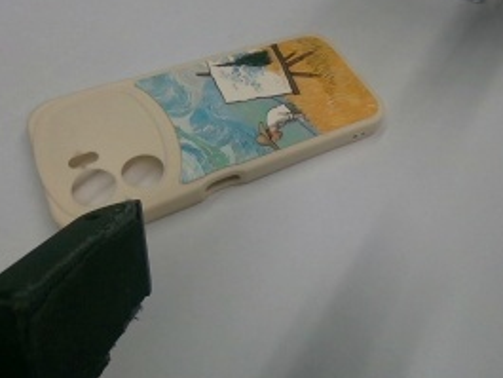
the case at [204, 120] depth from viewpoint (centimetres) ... 21
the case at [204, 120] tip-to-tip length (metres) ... 0.17
